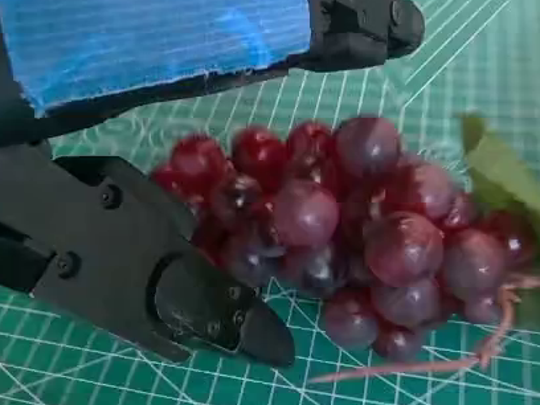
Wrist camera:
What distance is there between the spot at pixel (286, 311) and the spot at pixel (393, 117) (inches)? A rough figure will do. 4 inches.
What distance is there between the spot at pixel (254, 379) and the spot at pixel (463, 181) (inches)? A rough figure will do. 4 inches.
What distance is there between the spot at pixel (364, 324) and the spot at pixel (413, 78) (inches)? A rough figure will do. 5 inches.
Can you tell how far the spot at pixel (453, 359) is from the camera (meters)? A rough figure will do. 0.16 meters.
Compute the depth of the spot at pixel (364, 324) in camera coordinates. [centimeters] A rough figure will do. 14 centimeters.
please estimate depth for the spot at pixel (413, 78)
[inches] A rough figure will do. 9 inches.
